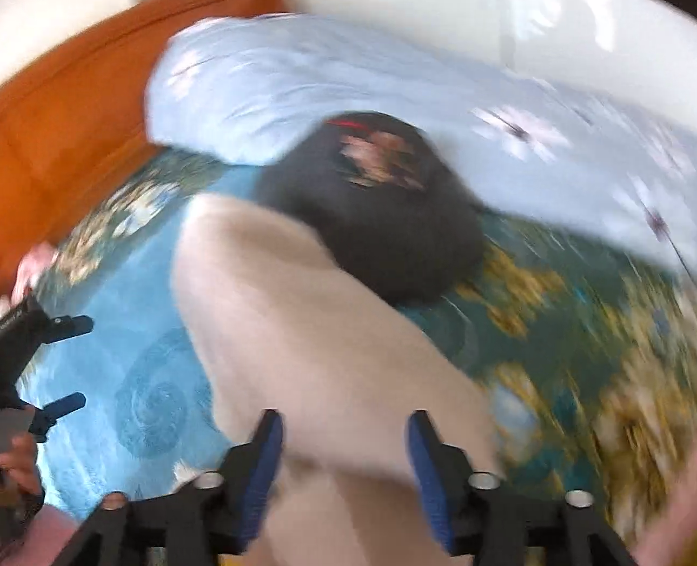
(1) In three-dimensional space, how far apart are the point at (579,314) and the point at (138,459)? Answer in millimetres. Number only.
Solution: 514
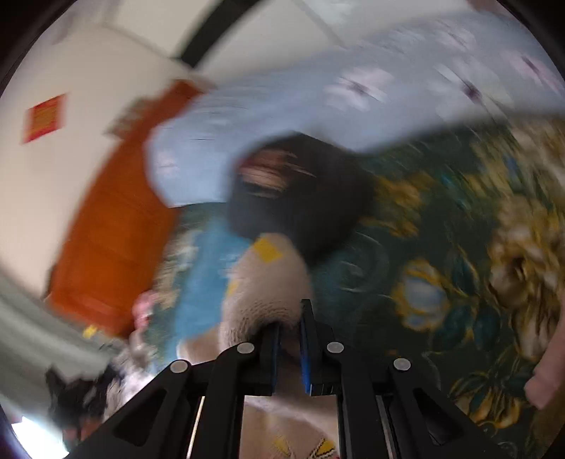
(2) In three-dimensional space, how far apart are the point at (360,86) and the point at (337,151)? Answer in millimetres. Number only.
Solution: 217
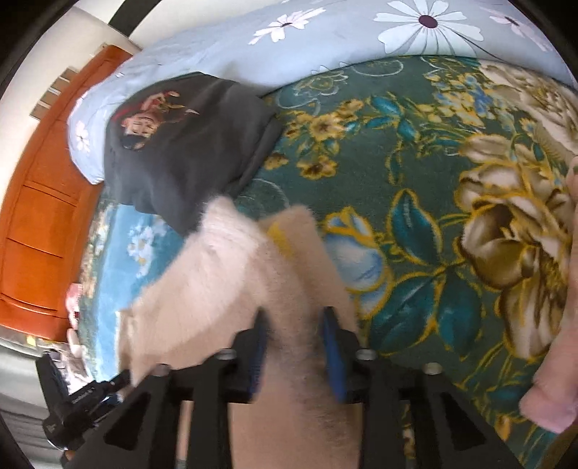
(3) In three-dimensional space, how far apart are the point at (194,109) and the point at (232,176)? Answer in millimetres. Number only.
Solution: 116
